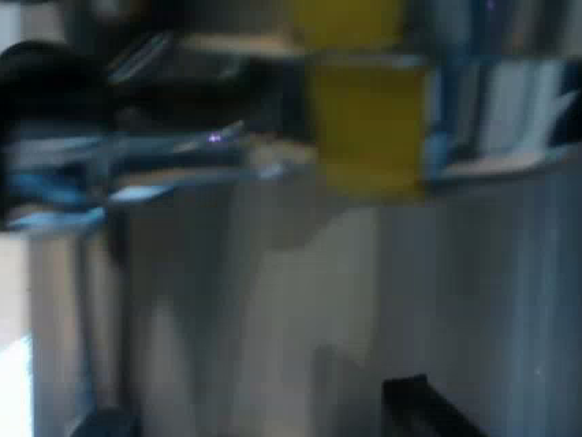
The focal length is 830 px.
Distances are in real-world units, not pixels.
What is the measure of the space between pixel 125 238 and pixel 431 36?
13.3cm

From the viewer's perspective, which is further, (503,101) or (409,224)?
(409,224)

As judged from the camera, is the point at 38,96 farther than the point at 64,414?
No

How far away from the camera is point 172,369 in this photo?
0.729 feet

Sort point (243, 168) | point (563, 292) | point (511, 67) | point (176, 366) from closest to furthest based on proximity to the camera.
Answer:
point (511, 67), point (243, 168), point (563, 292), point (176, 366)

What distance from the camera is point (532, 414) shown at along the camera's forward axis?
206mm

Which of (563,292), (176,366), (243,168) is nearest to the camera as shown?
(243,168)

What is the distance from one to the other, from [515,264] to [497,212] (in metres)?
0.013

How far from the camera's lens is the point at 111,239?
0.687ft

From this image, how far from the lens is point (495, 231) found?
193 mm

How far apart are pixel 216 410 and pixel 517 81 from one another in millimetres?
143

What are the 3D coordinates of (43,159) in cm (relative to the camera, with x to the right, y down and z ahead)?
(-3.6, -0.9, 11.9)

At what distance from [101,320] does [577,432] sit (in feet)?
0.400

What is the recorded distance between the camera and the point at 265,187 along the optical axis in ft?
0.656

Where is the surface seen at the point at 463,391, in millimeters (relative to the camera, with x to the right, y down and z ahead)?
(43, 43, 207)

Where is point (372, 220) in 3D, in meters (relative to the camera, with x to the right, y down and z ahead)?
(0.019, 0.001, 0.197)

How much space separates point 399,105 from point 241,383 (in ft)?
0.417

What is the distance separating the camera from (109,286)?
0.213 metres

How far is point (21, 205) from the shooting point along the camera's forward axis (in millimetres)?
120

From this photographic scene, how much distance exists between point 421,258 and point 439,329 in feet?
0.062

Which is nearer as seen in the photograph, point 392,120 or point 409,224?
point 392,120

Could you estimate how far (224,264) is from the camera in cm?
20.8

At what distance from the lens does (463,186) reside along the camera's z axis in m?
0.120
